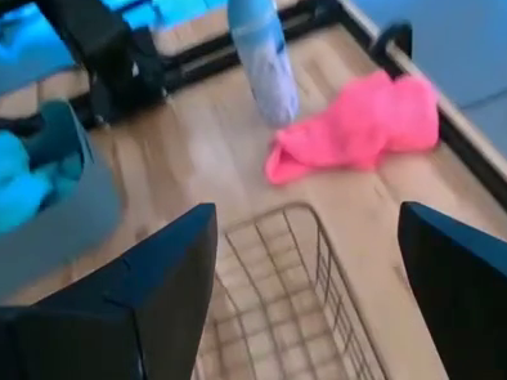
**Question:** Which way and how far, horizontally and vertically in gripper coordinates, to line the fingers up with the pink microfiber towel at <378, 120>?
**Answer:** Go 12.0 cm to the right and 9.6 cm down.

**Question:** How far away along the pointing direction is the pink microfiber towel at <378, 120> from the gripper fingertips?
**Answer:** 40.9 cm or so.

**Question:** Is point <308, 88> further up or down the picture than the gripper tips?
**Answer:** In the picture, point <308, 88> appears further up.

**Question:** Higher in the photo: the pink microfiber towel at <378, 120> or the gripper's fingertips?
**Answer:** The pink microfiber towel at <378, 120> is higher in the photo.

